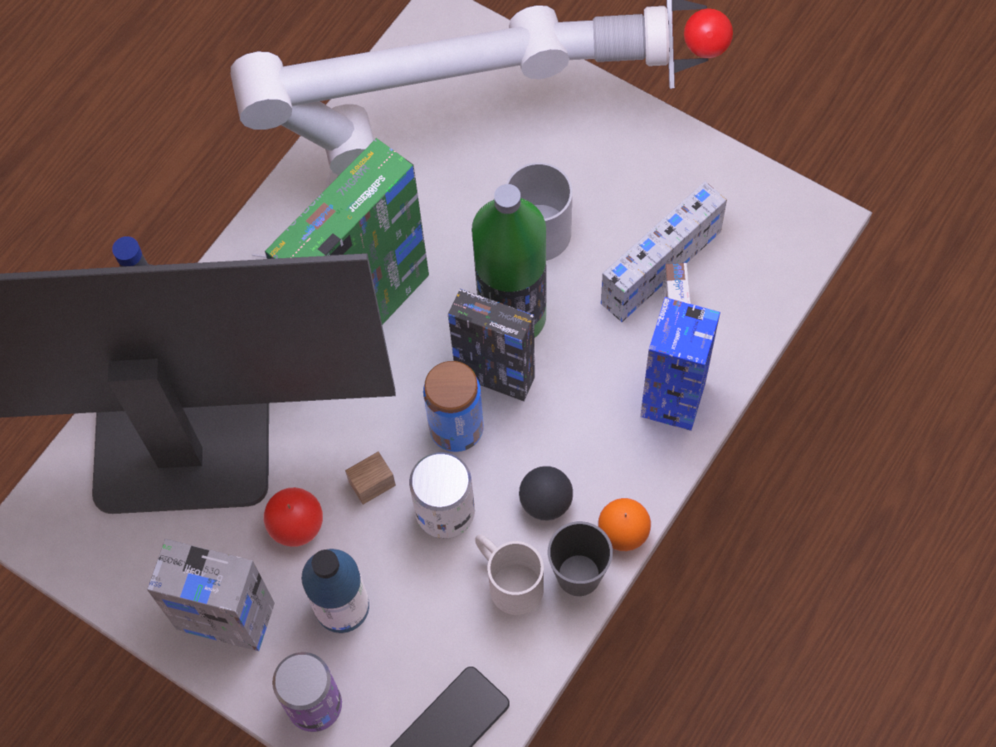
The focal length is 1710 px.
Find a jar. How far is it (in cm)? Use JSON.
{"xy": [453, 406], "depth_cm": 203.1}
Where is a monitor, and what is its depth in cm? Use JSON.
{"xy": [188, 360], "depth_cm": 192.3}
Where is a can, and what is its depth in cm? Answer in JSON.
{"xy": [442, 495], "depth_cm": 201.6}
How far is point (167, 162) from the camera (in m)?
3.077
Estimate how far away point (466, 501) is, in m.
2.028
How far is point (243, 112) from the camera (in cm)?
201.8
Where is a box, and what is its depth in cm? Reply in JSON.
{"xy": [678, 363], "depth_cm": 198.9}
